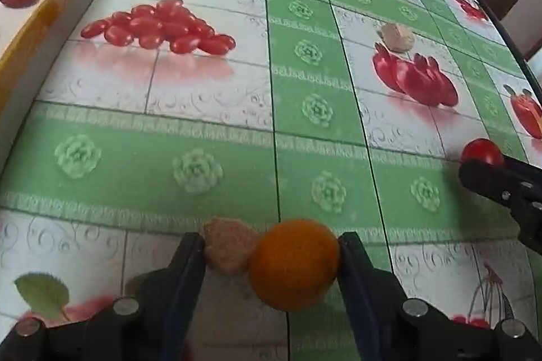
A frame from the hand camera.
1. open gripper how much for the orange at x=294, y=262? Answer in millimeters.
28
